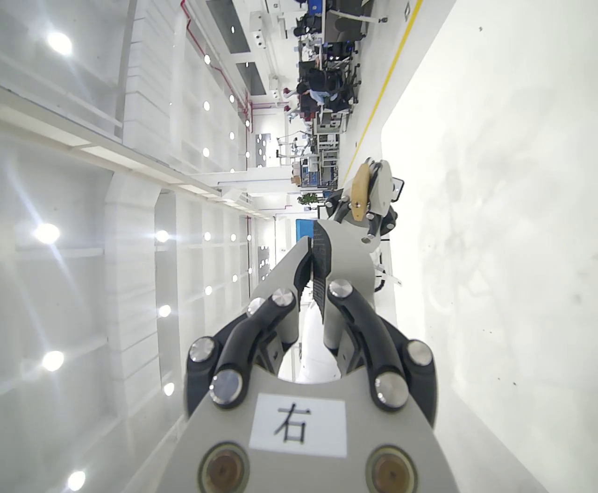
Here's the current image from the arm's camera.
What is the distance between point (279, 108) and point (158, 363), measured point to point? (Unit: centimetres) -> 621.4
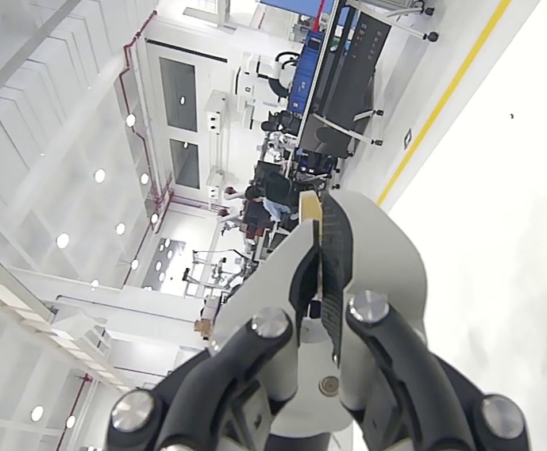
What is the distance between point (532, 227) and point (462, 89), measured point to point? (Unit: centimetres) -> 191.0
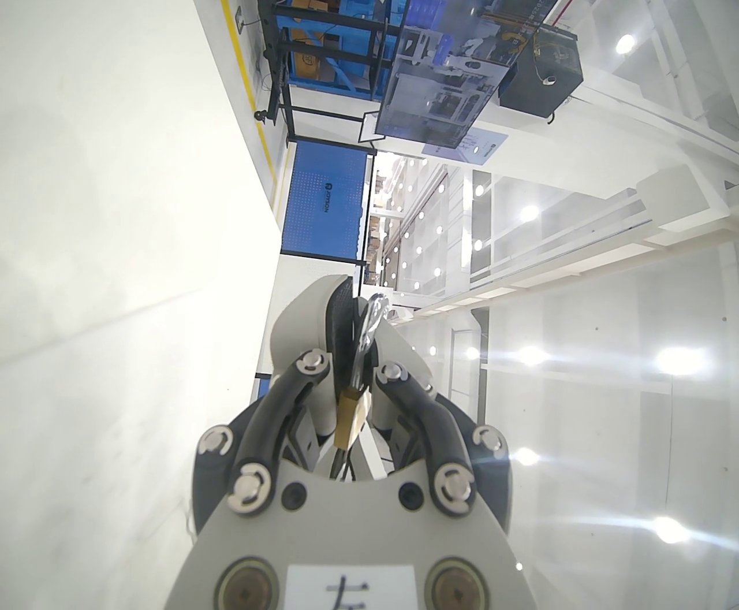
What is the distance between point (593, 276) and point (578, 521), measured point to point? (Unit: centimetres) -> 470.5
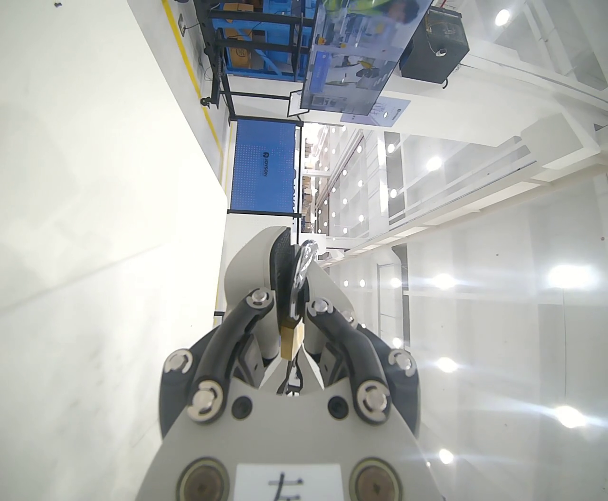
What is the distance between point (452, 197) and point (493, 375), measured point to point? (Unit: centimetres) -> 419.1
